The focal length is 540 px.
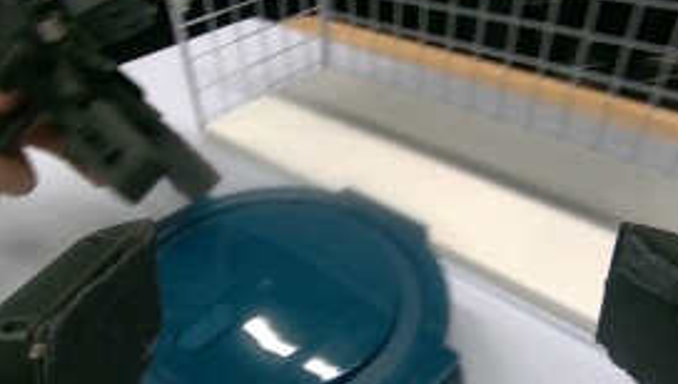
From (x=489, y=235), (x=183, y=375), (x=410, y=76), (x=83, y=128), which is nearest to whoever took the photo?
(x=183, y=375)

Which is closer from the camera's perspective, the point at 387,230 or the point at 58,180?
the point at 387,230

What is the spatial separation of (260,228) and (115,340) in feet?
0.561

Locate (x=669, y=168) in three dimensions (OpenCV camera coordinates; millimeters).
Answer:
(230, -16, 382)

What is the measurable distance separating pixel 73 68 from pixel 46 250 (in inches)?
6.38

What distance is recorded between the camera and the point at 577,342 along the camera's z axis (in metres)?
0.276

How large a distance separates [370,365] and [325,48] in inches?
15.85

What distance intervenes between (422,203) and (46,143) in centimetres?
22.7

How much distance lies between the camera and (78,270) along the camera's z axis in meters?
0.074

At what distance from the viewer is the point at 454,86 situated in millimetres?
498

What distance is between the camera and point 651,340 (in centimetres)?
8.4

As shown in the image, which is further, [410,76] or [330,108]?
[410,76]

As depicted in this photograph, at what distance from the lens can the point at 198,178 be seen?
308 millimetres

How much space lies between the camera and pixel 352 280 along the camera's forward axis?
220 mm

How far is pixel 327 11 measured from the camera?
519 mm

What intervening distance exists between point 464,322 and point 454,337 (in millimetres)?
12

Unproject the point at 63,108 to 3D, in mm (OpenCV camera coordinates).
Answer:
(-109, -33, 212)

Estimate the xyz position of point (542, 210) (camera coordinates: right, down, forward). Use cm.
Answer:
(12.7, 1.2, 34.2)

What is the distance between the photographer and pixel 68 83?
0.219 m

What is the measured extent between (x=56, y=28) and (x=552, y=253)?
28.1 cm

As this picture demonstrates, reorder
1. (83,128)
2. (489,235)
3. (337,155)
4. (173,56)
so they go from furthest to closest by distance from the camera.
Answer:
(173,56), (337,155), (489,235), (83,128)

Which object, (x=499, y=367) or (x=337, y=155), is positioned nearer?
(x=499, y=367)

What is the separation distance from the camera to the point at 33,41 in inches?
9.02
